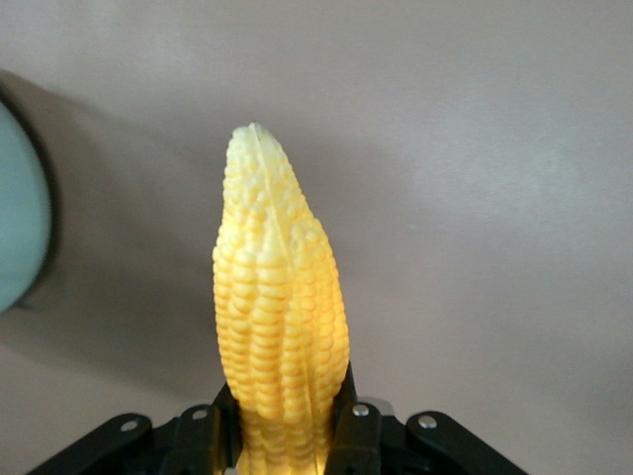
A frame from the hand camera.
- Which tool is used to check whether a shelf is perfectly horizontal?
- A spirit level
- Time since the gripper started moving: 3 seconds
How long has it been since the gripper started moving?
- It has been 3 seconds since the gripper started moving.
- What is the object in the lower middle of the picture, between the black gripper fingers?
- An ear of corn
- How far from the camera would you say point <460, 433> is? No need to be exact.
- 4 inches
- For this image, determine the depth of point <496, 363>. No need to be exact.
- 13 inches
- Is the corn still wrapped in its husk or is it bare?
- The corn is bare, with its kernels showing.
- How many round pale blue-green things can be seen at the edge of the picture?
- Just one
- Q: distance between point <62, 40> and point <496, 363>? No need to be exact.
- 18 inches
